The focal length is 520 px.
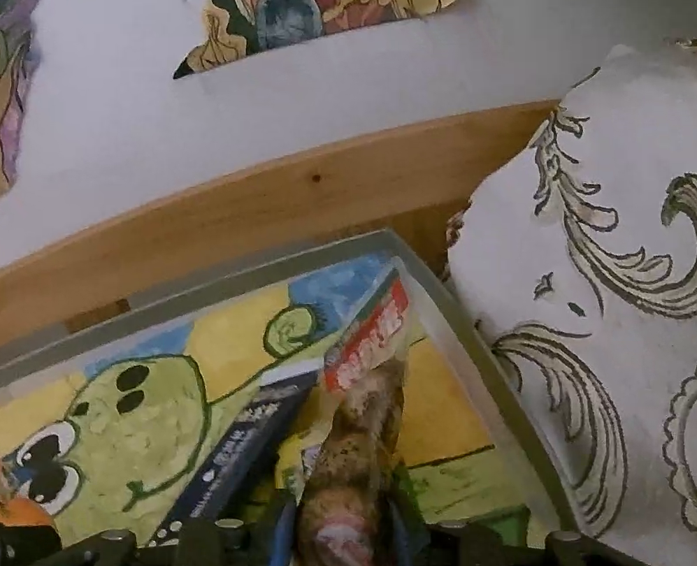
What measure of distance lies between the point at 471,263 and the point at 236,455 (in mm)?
142

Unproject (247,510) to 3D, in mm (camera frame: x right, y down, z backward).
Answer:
(-40, 88, -188)

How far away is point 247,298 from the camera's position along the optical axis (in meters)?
0.336

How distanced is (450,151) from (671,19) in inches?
11.59

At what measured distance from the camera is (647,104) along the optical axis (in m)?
0.201

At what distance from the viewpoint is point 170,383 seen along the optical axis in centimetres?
29.8

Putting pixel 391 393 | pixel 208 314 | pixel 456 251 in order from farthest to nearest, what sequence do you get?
pixel 208 314
pixel 456 251
pixel 391 393

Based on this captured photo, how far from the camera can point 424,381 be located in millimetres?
233

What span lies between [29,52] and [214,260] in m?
0.255

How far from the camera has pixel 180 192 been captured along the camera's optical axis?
0.334m

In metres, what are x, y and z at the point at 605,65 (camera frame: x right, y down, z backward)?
(0.137, -0.124, -0.244)

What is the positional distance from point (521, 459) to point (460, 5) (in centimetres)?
35.4

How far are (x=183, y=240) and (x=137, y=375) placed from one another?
3.66 inches

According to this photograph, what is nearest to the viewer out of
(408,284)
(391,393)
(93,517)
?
(391,393)

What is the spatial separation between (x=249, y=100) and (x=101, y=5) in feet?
0.506

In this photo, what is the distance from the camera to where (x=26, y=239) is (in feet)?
1.252

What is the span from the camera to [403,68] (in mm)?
381

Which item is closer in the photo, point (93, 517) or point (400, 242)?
point (93, 517)

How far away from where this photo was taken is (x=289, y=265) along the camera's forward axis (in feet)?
1.096

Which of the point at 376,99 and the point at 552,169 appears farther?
the point at 376,99

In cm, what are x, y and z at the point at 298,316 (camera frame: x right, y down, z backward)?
(-3.0, 2.0, -31.8)

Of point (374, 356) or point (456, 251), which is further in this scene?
point (456, 251)

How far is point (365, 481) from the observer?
12.9 cm
